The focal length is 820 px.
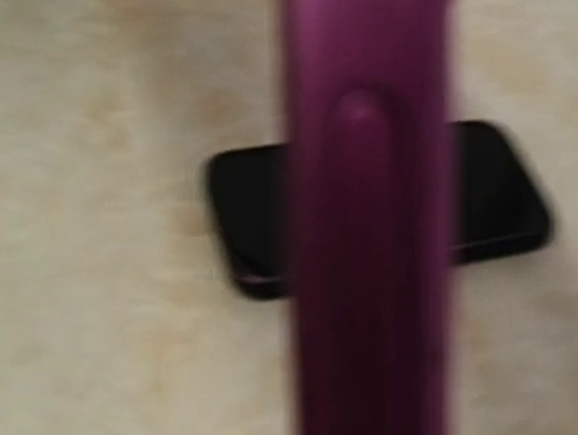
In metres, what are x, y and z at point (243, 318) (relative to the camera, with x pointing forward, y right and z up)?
(0.329, -0.018, -0.040)

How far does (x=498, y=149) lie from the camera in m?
0.385

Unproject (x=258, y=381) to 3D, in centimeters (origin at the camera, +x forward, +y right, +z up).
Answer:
(31.1, -1.2, -6.2)

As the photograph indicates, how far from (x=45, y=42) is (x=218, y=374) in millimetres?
214

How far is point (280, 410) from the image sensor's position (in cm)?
30.5

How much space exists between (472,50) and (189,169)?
179mm

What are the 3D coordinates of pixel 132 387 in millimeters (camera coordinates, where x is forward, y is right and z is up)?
(306, -59, -64)

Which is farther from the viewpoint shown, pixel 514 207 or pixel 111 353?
pixel 514 207

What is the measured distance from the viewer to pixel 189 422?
298 millimetres

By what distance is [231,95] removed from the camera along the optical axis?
16.09 inches

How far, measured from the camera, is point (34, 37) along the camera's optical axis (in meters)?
0.425

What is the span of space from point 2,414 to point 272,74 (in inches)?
8.53

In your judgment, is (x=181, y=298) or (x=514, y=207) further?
(x=514, y=207)

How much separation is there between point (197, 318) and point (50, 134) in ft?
0.403

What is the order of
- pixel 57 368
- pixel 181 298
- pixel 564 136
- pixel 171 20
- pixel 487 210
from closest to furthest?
pixel 57 368 < pixel 181 298 < pixel 487 210 < pixel 564 136 < pixel 171 20

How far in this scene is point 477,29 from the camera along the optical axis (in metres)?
0.461

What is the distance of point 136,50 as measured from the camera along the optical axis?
425 millimetres

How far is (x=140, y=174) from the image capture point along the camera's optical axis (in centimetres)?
37.1

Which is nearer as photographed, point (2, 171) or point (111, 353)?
point (111, 353)

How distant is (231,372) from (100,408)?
5.1cm

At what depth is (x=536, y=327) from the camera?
0.335 meters

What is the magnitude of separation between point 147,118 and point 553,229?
0.197 m

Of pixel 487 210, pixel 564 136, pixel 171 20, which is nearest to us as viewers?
pixel 487 210
